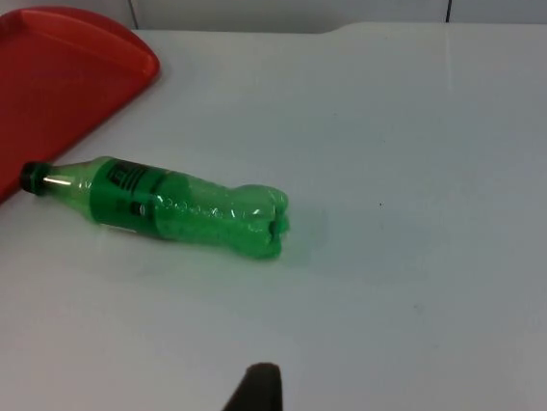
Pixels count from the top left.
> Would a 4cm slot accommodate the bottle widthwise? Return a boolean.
False
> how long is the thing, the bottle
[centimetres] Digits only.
23.8
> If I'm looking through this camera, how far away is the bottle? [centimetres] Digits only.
46.7
